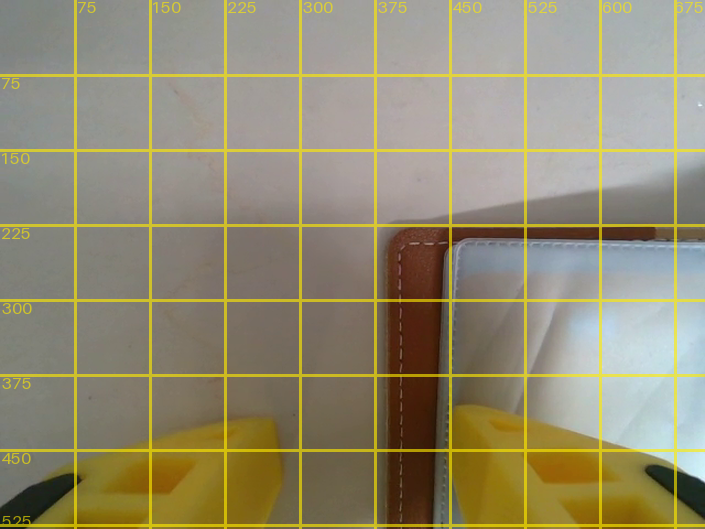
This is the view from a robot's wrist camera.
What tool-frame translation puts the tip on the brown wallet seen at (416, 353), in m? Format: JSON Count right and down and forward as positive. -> {"right_m": 0.011, "down_m": -0.017, "forward_m": 0.003}
